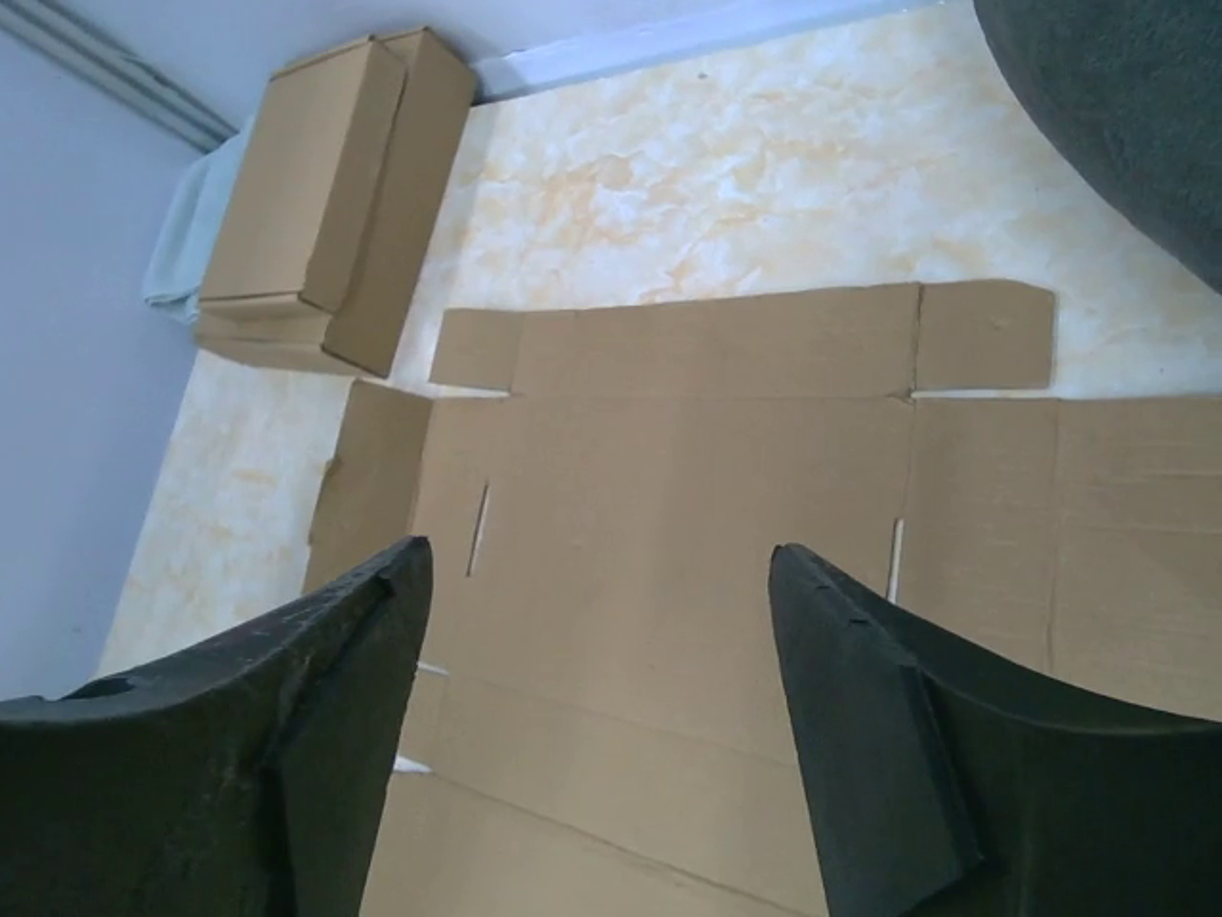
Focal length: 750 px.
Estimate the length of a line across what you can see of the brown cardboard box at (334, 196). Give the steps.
Real span ≈ 15.7 cm
Edge pixels: (242, 168), (432, 226)
Span in pixels = sqrt((432 - 242)^2 + (226 - 168)^2) = 199 px
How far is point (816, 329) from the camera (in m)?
0.395
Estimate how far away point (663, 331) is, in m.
0.446
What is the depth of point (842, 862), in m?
0.105
